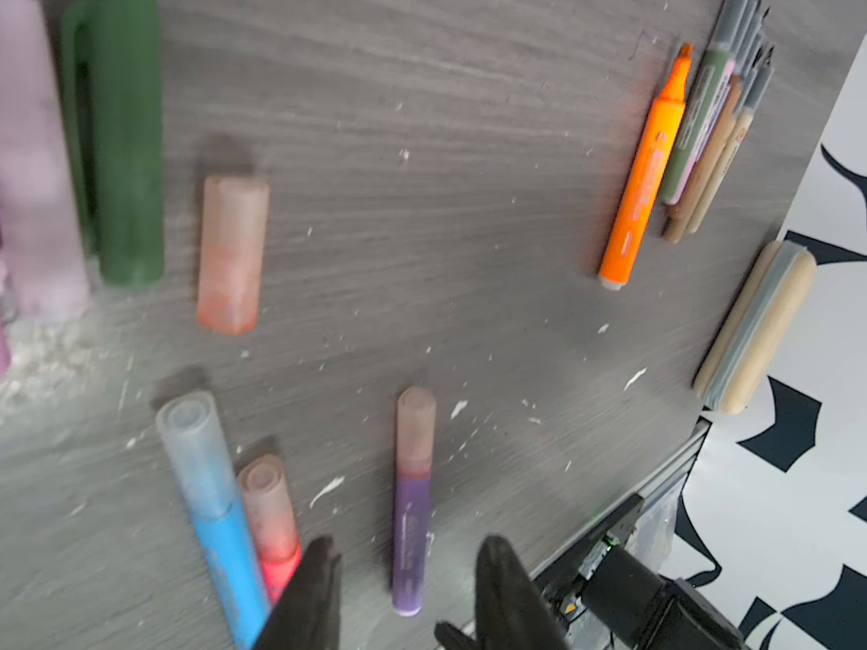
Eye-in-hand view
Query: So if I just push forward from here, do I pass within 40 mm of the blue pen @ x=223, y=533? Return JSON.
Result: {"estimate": false}
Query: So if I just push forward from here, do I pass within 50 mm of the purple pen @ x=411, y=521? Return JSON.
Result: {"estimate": false}
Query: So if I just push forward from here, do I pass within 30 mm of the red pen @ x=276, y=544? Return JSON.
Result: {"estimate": false}
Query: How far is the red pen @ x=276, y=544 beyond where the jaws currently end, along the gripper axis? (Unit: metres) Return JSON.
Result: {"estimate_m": 0.063}
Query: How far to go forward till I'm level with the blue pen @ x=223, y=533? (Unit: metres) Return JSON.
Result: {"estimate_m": 0.051}
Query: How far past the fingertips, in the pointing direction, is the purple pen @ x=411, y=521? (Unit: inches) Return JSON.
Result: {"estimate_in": 4.3}
